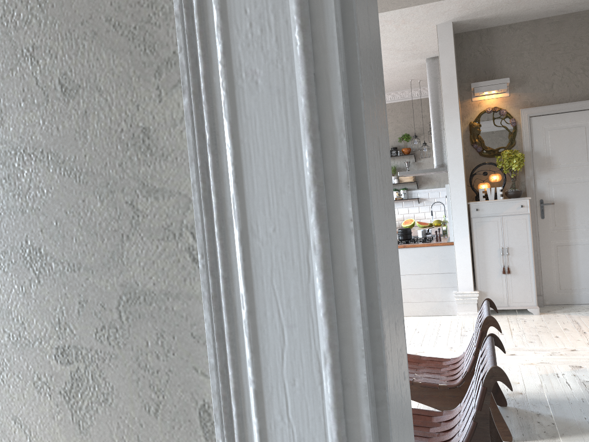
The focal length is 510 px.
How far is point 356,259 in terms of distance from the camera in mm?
565

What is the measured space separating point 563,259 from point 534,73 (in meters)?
2.16

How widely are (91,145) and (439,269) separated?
18.1 feet

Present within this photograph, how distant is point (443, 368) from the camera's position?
10.7 ft

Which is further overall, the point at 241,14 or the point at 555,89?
the point at 555,89

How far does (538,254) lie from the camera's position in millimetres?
5899

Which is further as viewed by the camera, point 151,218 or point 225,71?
point 151,218

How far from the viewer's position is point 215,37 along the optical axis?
23.4 inches

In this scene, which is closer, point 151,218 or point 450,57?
point 151,218

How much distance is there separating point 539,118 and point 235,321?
237 inches

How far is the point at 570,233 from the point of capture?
5.82 metres

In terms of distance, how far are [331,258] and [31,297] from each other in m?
0.46

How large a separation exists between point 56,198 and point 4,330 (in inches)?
8.6

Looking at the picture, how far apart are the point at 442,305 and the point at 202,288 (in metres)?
5.61

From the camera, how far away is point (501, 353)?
4410 mm

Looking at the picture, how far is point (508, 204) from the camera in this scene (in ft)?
18.4

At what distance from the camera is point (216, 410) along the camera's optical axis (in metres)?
0.62

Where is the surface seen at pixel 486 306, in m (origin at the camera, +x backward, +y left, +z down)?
(-3.13, -1.05, 0.53)

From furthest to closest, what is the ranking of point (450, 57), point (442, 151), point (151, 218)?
point (442, 151)
point (450, 57)
point (151, 218)

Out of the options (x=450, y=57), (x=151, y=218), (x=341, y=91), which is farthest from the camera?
(x=450, y=57)

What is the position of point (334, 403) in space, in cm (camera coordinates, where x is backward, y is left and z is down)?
(-57, -2, 21)

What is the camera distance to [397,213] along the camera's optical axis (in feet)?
30.7

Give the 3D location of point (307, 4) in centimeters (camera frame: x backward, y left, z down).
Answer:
(-56, 1, -24)
